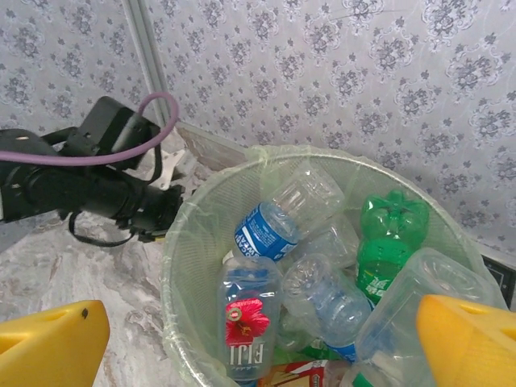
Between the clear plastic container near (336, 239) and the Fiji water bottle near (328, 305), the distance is 81 mm.
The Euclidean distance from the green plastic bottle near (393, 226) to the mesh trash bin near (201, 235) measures 183 mm.
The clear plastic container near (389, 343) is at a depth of 236 mm.
